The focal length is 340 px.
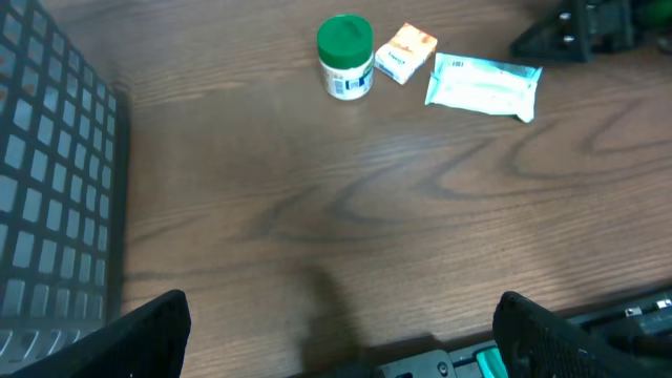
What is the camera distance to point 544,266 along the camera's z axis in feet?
1.169

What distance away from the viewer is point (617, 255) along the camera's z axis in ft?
1.162

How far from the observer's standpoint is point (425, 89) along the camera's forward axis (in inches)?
17.79

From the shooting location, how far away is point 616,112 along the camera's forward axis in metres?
0.418

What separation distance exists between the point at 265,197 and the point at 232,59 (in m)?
0.231

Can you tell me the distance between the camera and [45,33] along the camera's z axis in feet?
1.062

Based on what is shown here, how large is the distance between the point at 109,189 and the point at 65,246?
0.098 metres

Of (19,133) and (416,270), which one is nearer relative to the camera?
(19,133)

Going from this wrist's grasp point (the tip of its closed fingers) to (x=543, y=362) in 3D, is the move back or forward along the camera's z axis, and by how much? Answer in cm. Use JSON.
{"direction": "back", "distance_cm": 2.1}

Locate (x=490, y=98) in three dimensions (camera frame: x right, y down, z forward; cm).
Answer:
(19.1, -11.4, 42.6)

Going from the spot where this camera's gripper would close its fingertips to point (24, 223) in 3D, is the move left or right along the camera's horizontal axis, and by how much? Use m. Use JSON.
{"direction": "left", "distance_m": 0.237}

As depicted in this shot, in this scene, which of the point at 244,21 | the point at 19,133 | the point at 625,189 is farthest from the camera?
the point at 244,21

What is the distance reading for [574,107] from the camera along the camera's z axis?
42.5 centimetres

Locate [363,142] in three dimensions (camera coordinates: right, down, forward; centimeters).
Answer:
(3.2, -5.9, 42.9)

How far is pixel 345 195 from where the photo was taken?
1.321 feet

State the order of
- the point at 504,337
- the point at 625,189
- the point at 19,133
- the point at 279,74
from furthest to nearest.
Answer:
the point at 279,74 → the point at 625,189 → the point at 19,133 → the point at 504,337

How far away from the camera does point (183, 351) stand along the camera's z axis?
9.3 centimetres

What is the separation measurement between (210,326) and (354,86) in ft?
1.046

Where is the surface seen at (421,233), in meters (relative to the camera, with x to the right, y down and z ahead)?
(0.092, 0.049, 0.379)

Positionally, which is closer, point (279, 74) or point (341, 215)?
point (341, 215)

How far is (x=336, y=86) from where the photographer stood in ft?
1.393

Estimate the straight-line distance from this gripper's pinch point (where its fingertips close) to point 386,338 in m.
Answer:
0.276

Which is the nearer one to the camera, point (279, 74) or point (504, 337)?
point (504, 337)

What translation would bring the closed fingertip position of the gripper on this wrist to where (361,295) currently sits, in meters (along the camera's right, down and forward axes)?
(0.025, 0.078, 0.263)

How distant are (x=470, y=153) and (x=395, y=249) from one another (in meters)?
0.151

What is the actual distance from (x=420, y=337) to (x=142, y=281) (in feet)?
1.010

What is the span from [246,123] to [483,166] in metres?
0.305
